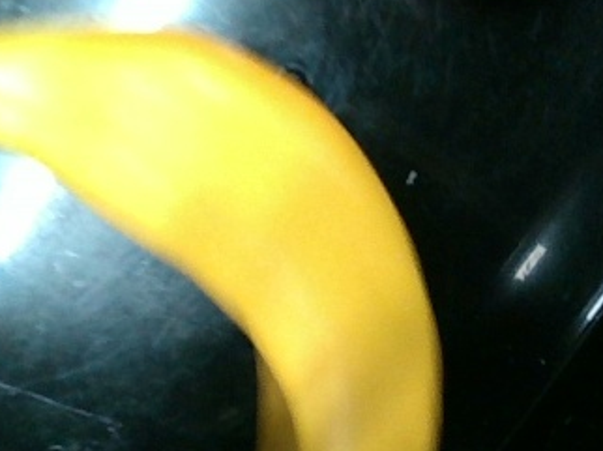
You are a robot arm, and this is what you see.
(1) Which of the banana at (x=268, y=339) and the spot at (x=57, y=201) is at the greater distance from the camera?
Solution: spot at (x=57, y=201)
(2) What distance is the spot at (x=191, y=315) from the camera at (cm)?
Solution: 19.8
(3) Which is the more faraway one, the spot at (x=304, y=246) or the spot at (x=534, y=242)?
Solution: spot at (x=534, y=242)
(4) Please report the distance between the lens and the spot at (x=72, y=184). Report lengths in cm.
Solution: 13.2
